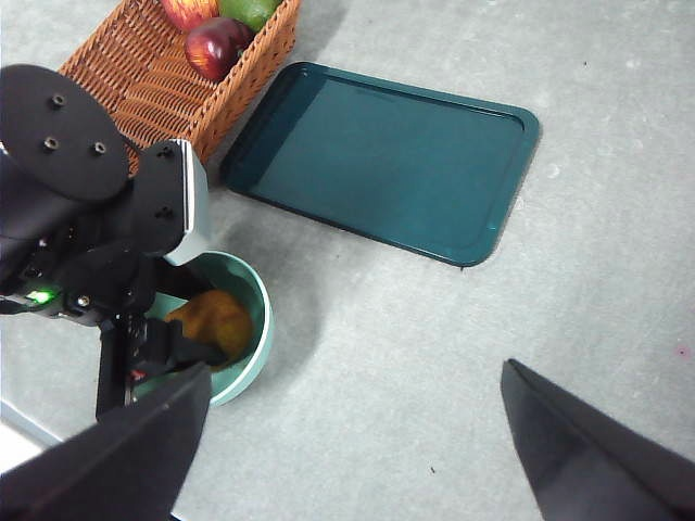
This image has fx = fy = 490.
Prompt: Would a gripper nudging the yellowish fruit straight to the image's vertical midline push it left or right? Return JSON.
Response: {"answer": "right"}

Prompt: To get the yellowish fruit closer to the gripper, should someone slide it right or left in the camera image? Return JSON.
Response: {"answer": "right"}

